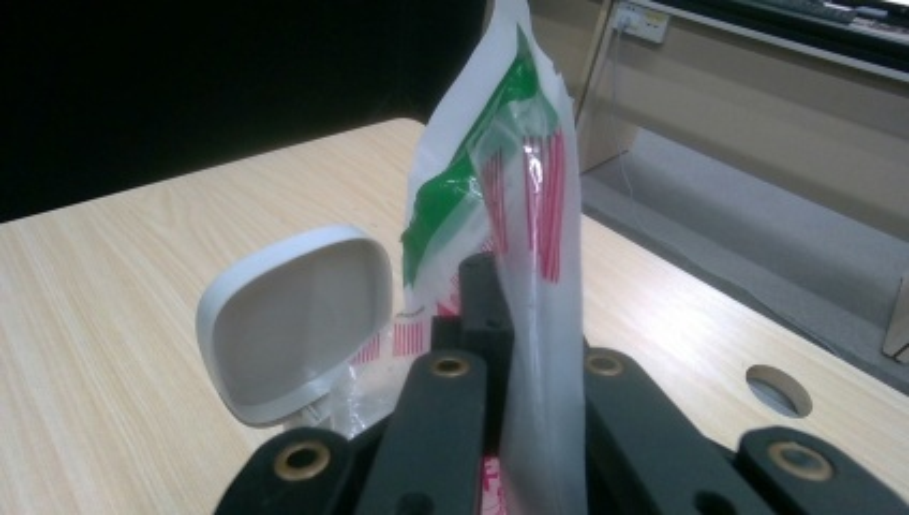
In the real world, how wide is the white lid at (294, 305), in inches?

3.0 inches

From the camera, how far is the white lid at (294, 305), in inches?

6.6 inches

